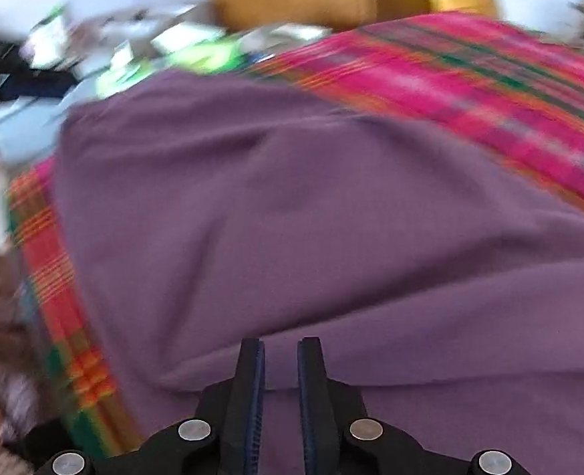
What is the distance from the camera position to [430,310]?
0.499 ft

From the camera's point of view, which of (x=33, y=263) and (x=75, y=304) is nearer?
(x=75, y=304)

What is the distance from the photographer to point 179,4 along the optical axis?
1.482 m

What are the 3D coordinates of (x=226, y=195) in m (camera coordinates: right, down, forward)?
(-0.037, -0.024, 0.229)

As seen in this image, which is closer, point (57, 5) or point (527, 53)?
point (527, 53)

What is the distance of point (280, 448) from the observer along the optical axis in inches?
5.48

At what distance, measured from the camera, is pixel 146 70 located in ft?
2.220

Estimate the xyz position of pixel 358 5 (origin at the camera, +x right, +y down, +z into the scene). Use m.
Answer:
(0.196, -0.675, 1.062)

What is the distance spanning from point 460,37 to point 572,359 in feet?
1.628

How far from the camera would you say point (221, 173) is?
251 mm

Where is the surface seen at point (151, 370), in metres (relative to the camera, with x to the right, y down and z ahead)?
(-0.061, 0.058, 0.167)

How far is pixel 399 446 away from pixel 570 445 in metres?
0.121

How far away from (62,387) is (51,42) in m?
1.126

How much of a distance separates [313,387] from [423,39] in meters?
0.521

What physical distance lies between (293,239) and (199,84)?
21.3cm

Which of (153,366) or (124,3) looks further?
(124,3)

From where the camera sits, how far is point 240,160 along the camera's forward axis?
0.838ft

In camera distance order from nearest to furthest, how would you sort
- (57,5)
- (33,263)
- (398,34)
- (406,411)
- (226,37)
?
(406,411) → (33,263) → (398,34) → (226,37) → (57,5)

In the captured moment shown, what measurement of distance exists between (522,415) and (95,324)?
0.679ft

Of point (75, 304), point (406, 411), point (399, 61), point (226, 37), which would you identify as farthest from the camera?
point (226, 37)

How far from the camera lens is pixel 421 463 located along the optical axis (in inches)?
2.50

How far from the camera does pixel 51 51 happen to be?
3.043 ft

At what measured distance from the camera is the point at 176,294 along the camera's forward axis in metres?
0.192
